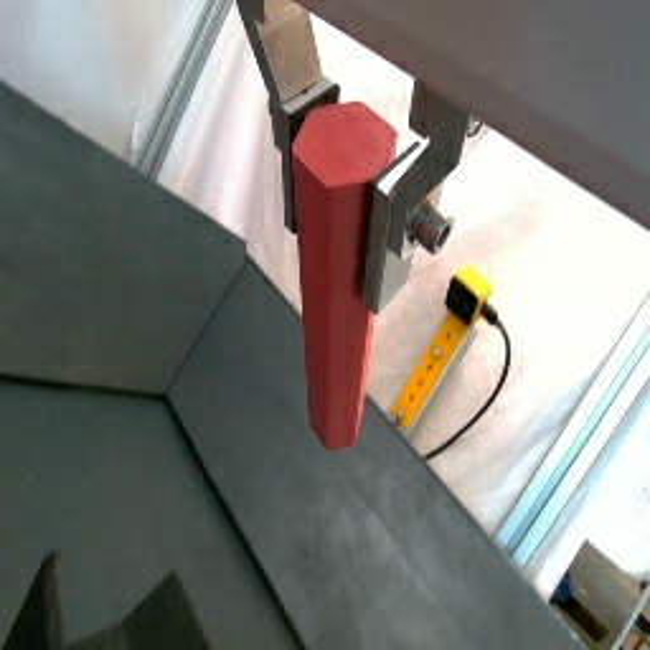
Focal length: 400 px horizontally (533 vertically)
Prompt: Camera-to-spot at column 166, row 509 range?
Response: 38.0 centimeters, roughly.

Prompt: I'm wondering how far the spot at column 613, row 417 is from the spot at column 54, row 107.
Response: It's about 107.1 centimeters.

Prompt: how much behind the spot at column 615, row 412 is the spot at column 184, row 242
Response: My estimate is 10.8 centimeters.

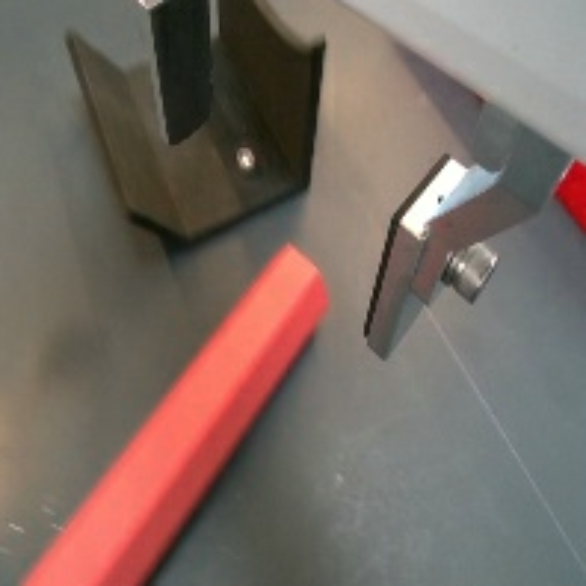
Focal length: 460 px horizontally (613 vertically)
Prompt: Camera-to-spot at column 392, row 19 range?
Response: 7.4 centimeters, roughly.

Prompt: I'm wondering how far the spot at column 448, row 335 is from the spot at column 137, row 57.
Response: It's about 24.6 centimeters.

Prompt: how much behind the spot at column 108, row 489 is the spot at column 137, row 57
Response: My estimate is 15.1 centimeters.

